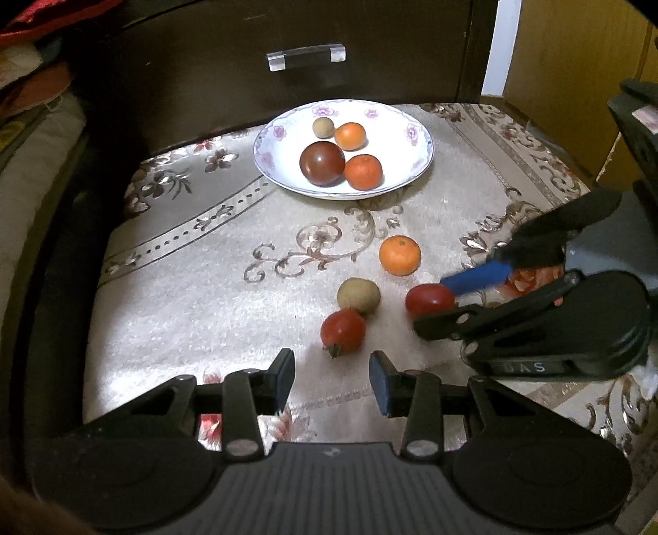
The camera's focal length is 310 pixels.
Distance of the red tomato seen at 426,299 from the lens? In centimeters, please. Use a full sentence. Along the camera's viewing axis, the red tomato seen at 426,299 is 19.4 centimeters out.
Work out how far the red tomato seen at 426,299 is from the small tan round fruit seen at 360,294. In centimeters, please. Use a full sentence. The actual distance between the red tomato seen at 426,299 and the small tan round fruit seen at 360,294 is close to 4.4 centimeters.
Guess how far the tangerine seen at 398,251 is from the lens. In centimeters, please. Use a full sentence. From the lens, the tangerine seen at 398,251 is about 21.7 centimeters away.
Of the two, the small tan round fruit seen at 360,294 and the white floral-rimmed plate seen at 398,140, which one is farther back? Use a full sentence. Ranking the small tan round fruit seen at 360,294 and the white floral-rimmed plate seen at 398,140 by depth, the farther comes out as the white floral-rimmed plate.
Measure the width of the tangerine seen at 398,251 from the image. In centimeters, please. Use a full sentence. The physical width of the tangerine seen at 398,251 comes out to 3.1 centimeters.
